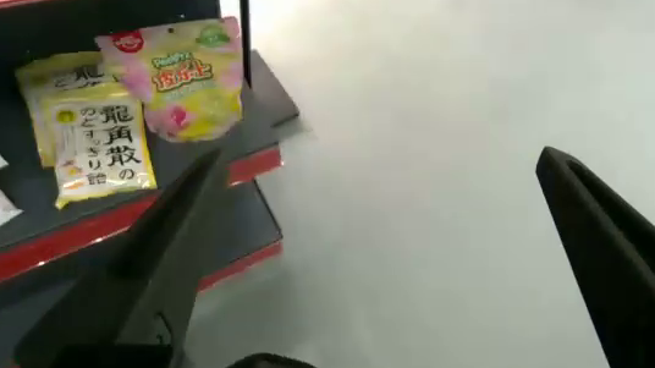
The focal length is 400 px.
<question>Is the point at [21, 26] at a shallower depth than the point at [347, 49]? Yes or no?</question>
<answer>yes</answer>
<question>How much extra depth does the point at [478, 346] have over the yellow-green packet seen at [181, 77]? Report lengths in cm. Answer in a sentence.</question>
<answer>The point at [478, 346] sits 55.9 centimeters further back.</answer>
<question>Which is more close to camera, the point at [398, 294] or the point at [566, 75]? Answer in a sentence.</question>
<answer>The point at [398, 294] is closest.</answer>
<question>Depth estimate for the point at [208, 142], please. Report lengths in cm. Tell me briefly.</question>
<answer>Around 68.3 centimeters.</answer>
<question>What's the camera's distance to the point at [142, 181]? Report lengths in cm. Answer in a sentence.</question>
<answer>The depth is 62.2 centimeters.</answer>
